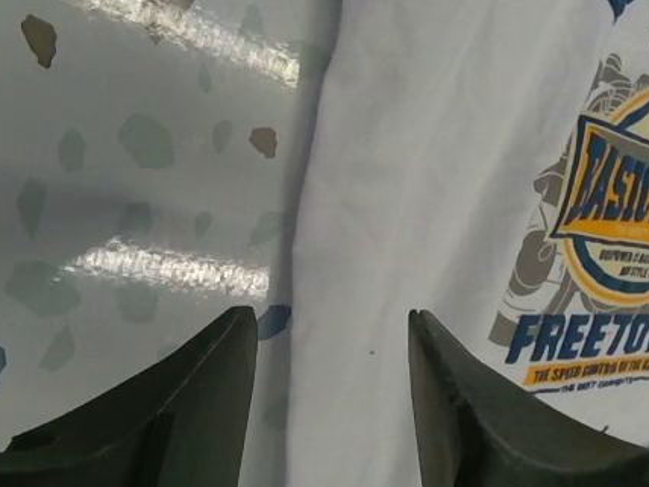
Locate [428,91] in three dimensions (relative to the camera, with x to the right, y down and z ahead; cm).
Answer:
(3.8, -5.5, 21.2)

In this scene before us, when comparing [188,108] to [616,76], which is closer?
[188,108]

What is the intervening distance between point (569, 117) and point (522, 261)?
0.07m

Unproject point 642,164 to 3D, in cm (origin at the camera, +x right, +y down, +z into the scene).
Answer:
(16.3, -4.0, 29.1)

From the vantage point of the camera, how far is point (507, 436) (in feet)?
0.24

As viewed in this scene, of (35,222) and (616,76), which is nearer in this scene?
(35,222)

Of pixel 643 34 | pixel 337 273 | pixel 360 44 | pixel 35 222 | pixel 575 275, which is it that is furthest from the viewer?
pixel 575 275

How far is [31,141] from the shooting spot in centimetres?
15.7

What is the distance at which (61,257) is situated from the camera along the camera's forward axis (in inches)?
6.72

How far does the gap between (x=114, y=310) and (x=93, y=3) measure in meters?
0.09

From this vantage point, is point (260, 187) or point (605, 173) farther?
point (605, 173)

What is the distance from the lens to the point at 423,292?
24.6 cm

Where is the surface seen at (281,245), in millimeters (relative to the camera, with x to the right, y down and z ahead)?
(-15, 0, 204)

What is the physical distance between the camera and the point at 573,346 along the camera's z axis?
31.6cm

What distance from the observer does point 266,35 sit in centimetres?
17.6

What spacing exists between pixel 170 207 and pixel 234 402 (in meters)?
0.08

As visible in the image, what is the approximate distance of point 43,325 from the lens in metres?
0.17

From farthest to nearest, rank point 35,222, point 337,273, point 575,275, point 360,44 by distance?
point 575,275
point 337,273
point 360,44
point 35,222

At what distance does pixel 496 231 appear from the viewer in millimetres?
255

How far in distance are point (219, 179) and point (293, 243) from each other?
3.7 cm

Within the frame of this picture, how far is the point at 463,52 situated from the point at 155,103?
113 mm

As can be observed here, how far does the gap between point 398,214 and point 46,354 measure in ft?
0.41

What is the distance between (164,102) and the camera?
169 mm
